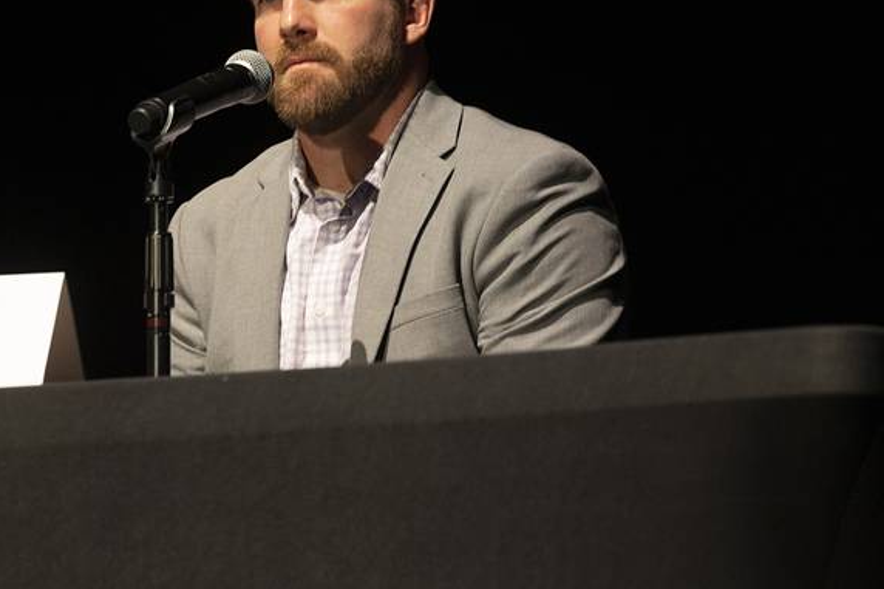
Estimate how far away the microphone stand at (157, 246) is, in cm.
490.3
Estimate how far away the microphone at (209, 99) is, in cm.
494.5
